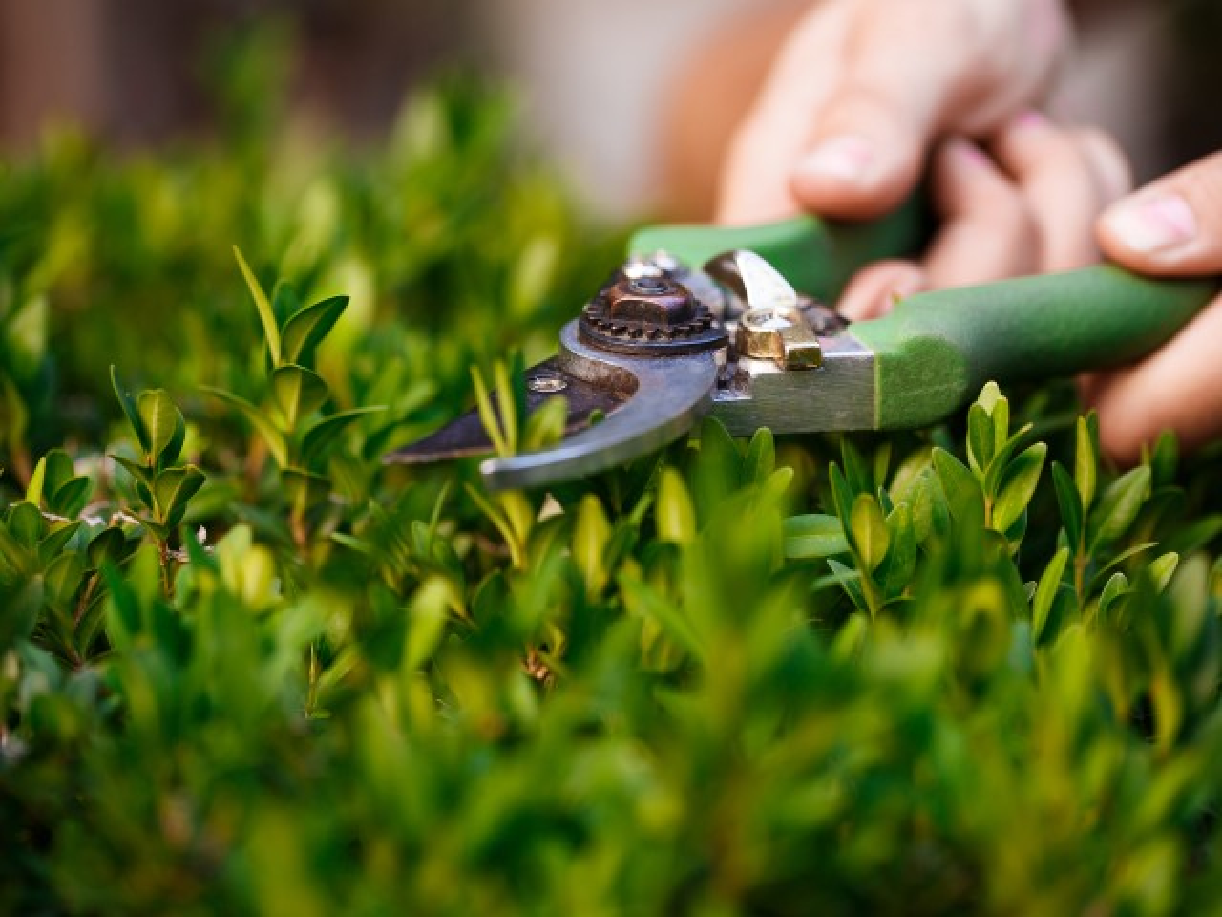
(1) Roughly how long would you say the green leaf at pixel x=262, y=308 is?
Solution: 2.4 cm
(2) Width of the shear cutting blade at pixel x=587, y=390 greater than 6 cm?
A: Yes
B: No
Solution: B
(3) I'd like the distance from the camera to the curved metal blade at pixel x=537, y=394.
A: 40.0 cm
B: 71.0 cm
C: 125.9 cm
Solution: A
